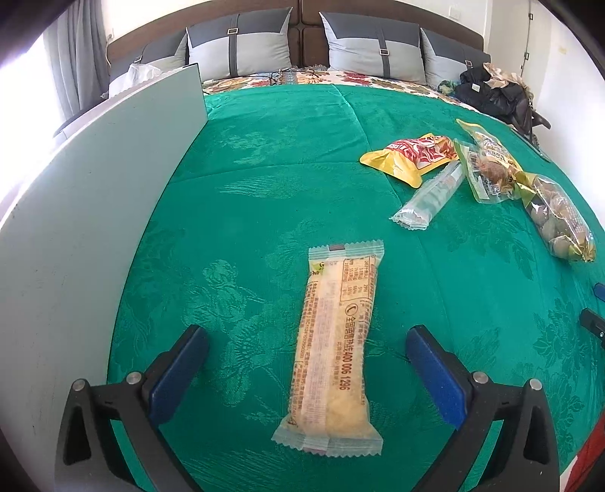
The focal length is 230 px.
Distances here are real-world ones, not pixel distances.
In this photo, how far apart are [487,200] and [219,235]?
25.2 centimetres

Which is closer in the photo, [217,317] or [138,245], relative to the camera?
[217,317]

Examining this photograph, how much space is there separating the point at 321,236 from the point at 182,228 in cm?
10.2

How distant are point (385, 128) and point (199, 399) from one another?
0.335 m

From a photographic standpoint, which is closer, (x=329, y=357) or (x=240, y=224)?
(x=329, y=357)

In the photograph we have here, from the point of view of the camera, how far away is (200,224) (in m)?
0.158

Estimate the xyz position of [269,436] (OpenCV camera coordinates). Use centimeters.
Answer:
(-1.6, 8.0, 8.3)

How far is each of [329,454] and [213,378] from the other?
6.5 centimetres

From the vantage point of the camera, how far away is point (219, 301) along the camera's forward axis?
12.3cm

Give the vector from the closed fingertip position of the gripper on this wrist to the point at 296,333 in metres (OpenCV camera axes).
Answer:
(-0.004, 0.002, -0.017)

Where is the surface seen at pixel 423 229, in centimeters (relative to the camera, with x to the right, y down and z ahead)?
(7.8, -2.1, 14.0)

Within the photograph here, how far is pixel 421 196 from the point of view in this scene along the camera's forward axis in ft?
0.490

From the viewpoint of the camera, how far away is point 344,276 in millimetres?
114

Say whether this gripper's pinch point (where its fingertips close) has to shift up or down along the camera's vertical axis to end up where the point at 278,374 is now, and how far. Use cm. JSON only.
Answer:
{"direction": "down", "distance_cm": 1.9}

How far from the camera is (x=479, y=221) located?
16.2cm

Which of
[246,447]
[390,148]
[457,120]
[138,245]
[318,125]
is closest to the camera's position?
[246,447]

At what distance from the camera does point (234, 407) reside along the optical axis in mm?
90

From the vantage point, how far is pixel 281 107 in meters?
0.305

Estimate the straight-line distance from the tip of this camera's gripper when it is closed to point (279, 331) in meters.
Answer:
0.021

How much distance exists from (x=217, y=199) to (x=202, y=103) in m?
0.217

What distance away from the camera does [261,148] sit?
0.222m

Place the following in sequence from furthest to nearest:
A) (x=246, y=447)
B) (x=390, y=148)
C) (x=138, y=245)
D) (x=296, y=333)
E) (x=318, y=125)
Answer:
1. (x=318, y=125)
2. (x=390, y=148)
3. (x=138, y=245)
4. (x=296, y=333)
5. (x=246, y=447)

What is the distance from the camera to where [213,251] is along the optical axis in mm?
143

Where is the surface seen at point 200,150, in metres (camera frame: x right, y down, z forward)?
(-0.121, -0.127, 0.229)

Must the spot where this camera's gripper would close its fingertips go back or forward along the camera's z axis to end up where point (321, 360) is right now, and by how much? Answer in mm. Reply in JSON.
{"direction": "back", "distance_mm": 42}

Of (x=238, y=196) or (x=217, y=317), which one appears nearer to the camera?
(x=217, y=317)

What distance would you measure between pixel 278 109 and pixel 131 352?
0.353m
